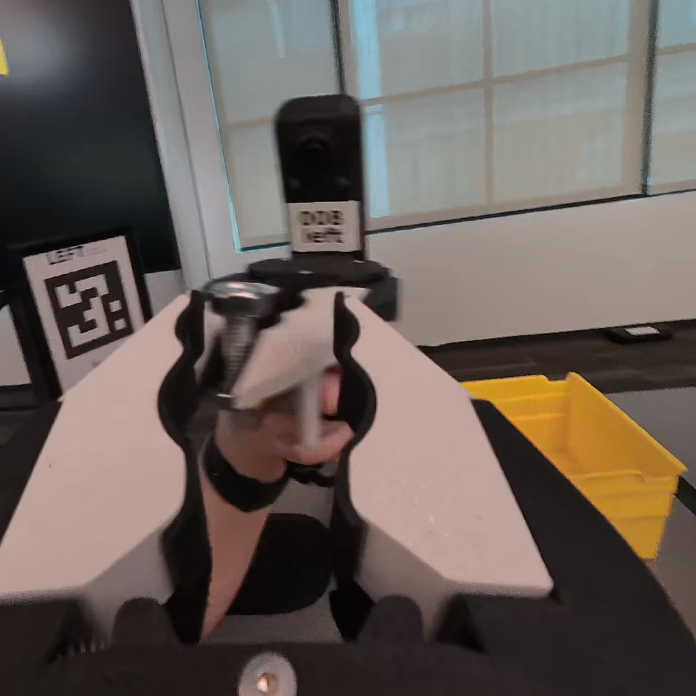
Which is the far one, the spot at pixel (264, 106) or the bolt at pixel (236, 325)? spot at pixel (264, 106)
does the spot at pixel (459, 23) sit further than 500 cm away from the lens No.
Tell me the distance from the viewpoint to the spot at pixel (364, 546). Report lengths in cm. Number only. 7.3
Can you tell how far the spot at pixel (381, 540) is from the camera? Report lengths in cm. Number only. 7.1
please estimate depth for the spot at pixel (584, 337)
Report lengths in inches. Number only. 123.0
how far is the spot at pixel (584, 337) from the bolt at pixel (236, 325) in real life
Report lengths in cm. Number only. 326.8
